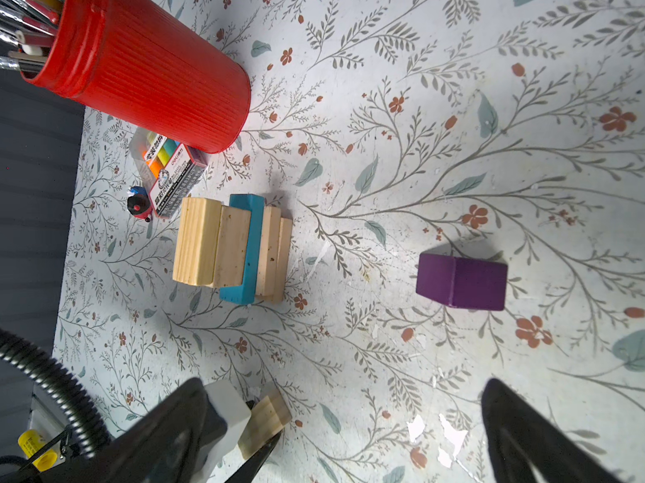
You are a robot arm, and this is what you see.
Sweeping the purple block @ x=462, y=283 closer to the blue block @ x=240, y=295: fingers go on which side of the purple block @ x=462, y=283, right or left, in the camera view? right
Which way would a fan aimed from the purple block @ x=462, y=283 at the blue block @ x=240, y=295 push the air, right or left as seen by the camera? left
